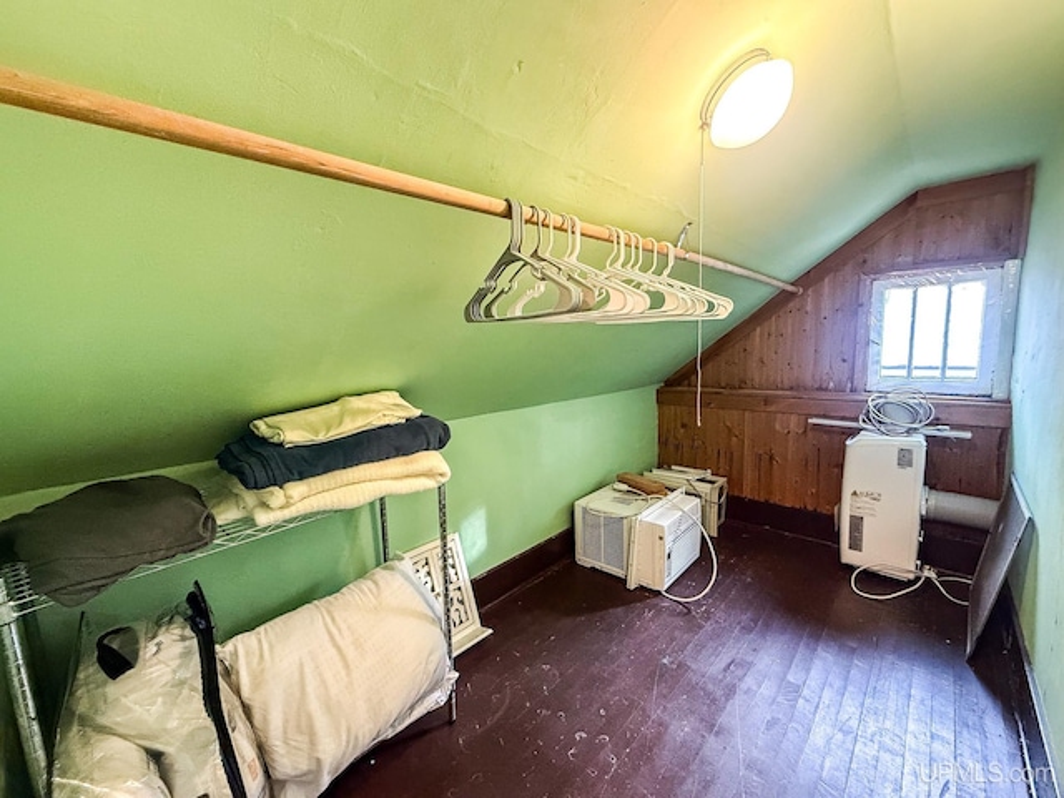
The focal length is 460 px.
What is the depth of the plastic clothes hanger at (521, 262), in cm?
103.1
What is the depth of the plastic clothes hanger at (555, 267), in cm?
104.1
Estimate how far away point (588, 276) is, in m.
1.084
